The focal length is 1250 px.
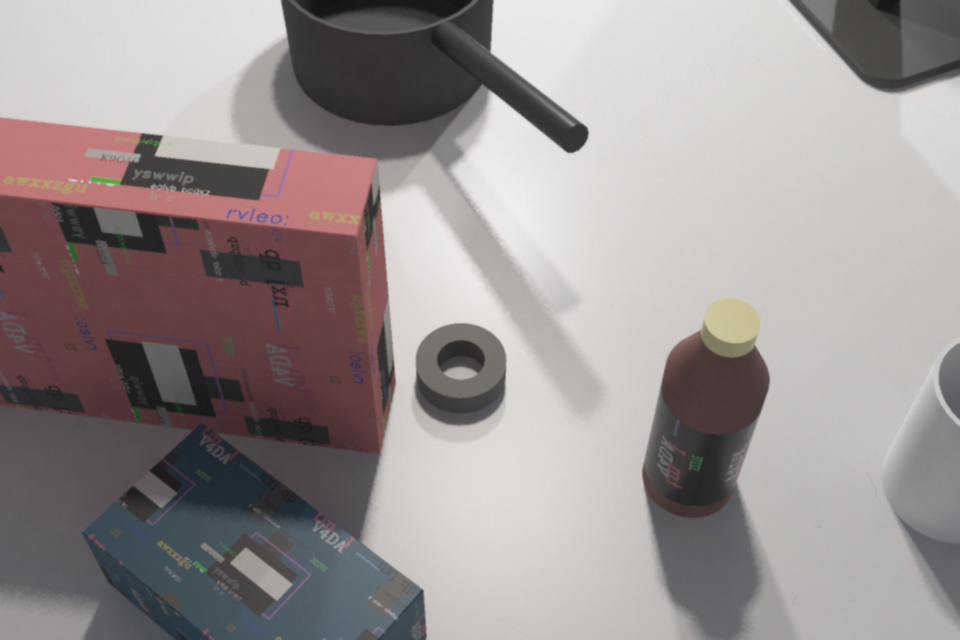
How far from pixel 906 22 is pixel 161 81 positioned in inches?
24.51

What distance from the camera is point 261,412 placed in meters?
0.790

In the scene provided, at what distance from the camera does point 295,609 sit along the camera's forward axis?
675 millimetres

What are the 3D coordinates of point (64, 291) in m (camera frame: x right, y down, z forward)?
(-0.237, -0.016, 0.714)

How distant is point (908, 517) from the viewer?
0.779 m

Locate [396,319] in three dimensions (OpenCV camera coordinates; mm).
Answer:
(-58, 0, 877)

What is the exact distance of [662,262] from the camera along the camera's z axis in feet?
2.983

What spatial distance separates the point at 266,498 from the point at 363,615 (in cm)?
9.2

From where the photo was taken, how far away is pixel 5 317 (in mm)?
744

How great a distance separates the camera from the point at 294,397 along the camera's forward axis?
770 millimetres

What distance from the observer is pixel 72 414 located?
828mm

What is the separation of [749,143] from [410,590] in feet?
1.587

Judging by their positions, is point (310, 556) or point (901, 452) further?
point (901, 452)

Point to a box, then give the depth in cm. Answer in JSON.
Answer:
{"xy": [245, 556], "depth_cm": 69.4}

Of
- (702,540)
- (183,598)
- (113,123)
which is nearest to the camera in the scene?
(183,598)

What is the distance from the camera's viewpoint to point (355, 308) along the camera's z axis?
0.686m

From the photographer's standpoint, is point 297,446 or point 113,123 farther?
point 113,123

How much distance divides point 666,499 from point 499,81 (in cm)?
30.8
